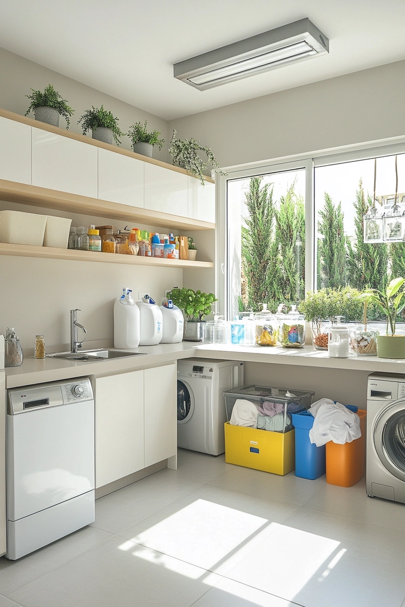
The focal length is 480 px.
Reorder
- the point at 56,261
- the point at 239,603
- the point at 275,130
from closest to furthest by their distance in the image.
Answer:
1. the point at 239,603
2. the point at 56,261
3. the point at 275,130

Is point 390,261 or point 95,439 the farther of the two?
point 390,261

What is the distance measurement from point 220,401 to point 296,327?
2.61 ft

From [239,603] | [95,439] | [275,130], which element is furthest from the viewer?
[275,130]

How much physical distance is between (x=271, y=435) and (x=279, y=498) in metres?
0.48

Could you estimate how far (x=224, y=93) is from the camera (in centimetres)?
384

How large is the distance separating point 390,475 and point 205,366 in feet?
4.71

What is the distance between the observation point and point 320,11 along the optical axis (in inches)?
106

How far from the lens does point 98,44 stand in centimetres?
303

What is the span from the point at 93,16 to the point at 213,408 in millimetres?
2668

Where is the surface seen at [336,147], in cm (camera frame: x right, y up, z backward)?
(101, 119, -363)

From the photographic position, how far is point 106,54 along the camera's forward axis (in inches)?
124

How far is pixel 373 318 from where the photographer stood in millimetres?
3568

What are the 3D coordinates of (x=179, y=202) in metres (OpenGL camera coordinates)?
(-0.19, 0.83, -3.91)

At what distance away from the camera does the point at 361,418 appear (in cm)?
326

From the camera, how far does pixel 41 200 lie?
297 cm

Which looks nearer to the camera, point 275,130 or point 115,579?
point 115,579

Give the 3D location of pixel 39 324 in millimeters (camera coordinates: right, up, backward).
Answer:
(-1093, -141, -3197)

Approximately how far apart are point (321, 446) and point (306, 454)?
149mm

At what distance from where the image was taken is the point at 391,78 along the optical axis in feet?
11.0

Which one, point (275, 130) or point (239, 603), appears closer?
point (239, 603)

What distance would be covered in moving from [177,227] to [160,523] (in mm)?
2492

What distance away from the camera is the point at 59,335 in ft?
11.0
